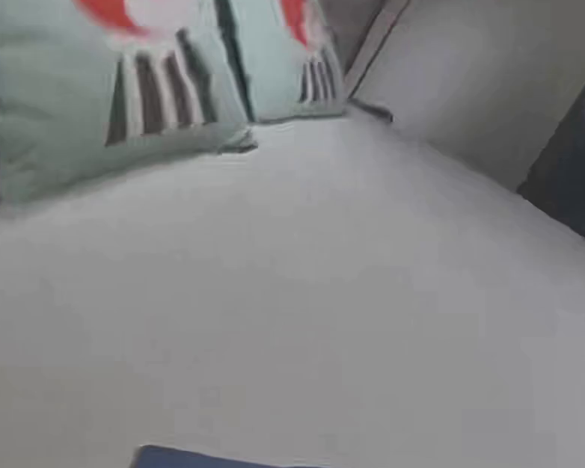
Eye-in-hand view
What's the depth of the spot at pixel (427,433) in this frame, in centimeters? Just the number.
29.6
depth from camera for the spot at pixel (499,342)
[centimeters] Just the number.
44.1
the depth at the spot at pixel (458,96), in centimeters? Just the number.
257.4
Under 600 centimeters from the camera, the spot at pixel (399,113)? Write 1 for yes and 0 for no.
1
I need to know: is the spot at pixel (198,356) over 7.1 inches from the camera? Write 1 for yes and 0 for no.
1
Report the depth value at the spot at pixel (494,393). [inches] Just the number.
14.1
